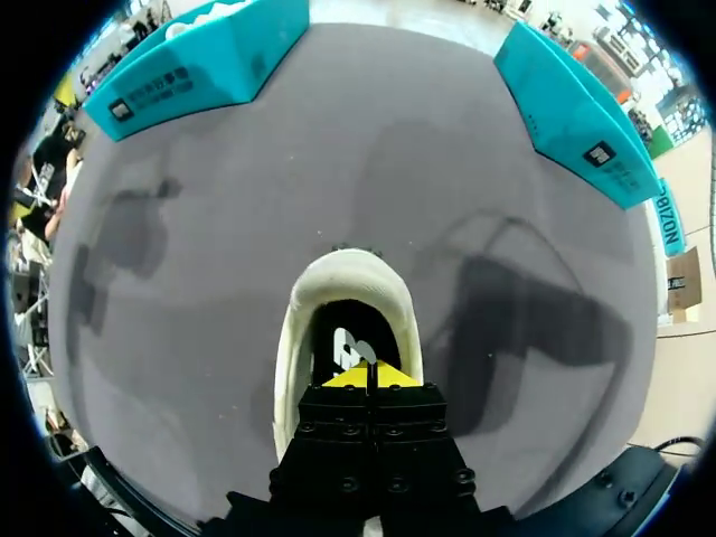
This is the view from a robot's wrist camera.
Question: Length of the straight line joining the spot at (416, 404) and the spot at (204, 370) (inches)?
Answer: 7.9 in

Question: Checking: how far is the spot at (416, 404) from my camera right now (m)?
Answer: 0.073 m

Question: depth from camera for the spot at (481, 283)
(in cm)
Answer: 21.1 cm

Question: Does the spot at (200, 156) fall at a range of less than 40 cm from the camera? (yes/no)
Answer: Yes

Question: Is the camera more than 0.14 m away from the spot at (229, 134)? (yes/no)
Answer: Yes

